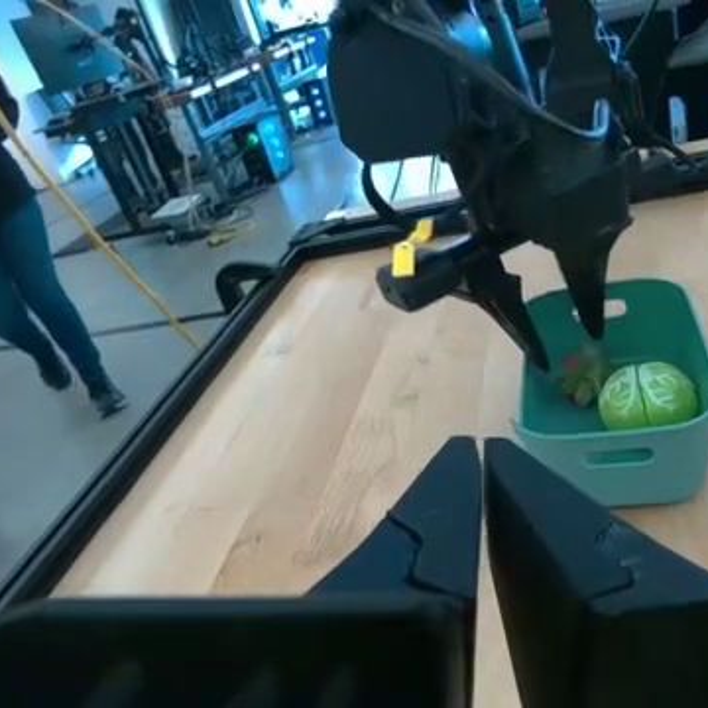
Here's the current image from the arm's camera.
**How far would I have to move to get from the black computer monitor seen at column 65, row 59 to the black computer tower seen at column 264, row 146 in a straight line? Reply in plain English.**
It's about 134.1 centimetres.

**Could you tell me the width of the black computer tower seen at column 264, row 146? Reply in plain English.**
It measures about 38.1 centimetres.

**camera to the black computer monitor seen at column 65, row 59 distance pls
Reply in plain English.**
Close to 362.8 centimetres.

